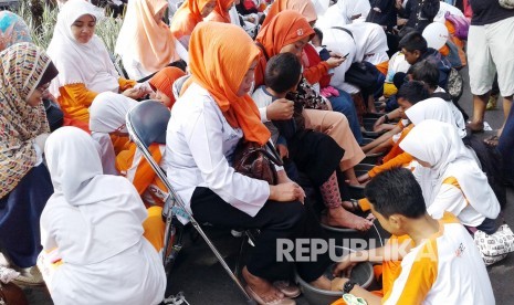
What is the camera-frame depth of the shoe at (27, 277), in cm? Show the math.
Edges: (14, 280), (43, 280)
Real size across the line of sight ≈ 15.0 cm
Size in pixels = 43 − 14 = 29 px
Focal length ≈ 520 px
Depth = focal length × real size ÷ size in pixels = 520 × 15.0 ÷ 29 = 269.0 cm
